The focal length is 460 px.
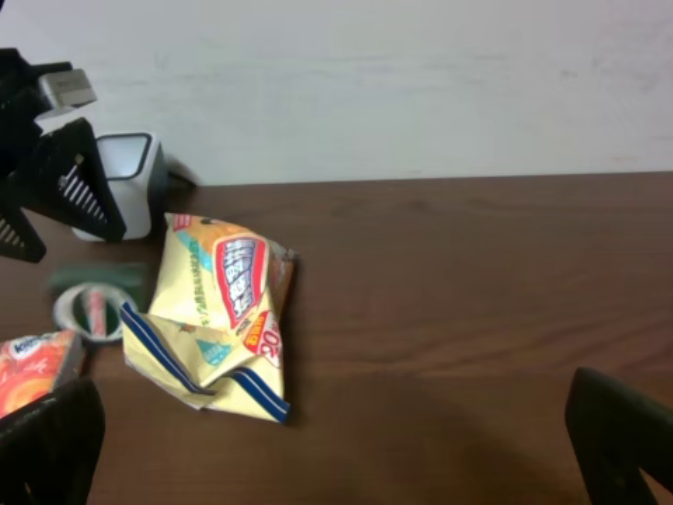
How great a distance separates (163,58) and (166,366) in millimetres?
417

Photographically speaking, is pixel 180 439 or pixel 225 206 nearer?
pixel 180 439

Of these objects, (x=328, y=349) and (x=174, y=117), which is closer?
(x=328, y=349)

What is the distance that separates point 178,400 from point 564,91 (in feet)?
1.795

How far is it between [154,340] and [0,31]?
493 millimetres

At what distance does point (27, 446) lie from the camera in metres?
0.070

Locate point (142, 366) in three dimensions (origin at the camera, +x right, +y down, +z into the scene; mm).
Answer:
(-117, 69, 271)

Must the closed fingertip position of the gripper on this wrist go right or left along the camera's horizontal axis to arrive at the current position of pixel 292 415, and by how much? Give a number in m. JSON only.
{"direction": "left", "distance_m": 0.026}

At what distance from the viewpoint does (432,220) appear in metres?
0.510

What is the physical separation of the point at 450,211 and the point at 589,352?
23.7cm

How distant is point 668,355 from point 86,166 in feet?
1.351

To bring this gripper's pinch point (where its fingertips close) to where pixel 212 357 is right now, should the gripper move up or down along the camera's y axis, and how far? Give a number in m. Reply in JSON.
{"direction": "down", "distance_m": 0.030}

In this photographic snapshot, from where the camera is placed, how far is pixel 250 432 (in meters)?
0.281

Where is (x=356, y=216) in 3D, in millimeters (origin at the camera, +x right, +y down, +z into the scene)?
(23, -41, 523)

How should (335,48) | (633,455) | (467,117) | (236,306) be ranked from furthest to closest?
(467,117) > (335,48) > (236,306) > (633,455)

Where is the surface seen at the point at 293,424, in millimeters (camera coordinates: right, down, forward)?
(-27, 108, 287)

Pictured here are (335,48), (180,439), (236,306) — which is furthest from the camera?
(335,48)

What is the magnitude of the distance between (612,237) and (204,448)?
428 mm

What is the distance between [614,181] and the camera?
579mm

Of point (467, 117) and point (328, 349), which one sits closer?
point (328, 349)

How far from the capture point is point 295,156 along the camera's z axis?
1.964ft

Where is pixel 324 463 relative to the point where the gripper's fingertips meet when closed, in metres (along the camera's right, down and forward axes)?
(-0.005, 0.087, 0.167)

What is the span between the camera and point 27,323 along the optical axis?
37.9 cm

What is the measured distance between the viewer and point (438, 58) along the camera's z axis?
53.7 centimetres

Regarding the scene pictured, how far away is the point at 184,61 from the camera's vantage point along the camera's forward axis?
1.758ft

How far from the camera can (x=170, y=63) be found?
537mm

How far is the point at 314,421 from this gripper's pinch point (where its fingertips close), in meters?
0.206
